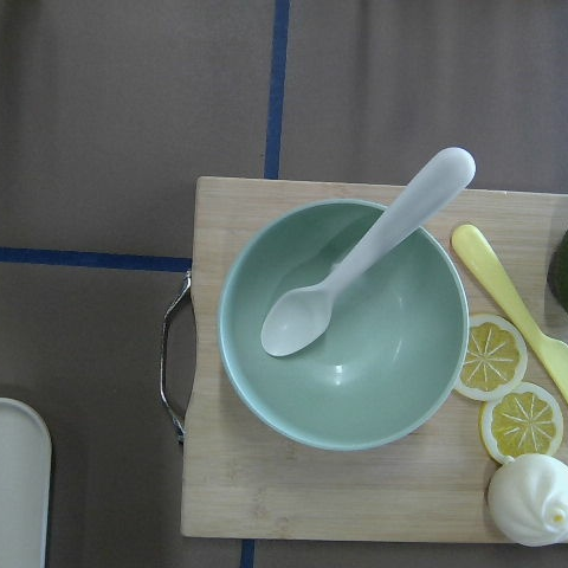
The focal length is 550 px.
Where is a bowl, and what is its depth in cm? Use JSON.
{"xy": [379, 373], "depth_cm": 33.2}
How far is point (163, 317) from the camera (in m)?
0.375
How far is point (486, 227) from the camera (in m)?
0.375
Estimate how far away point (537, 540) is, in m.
0.341
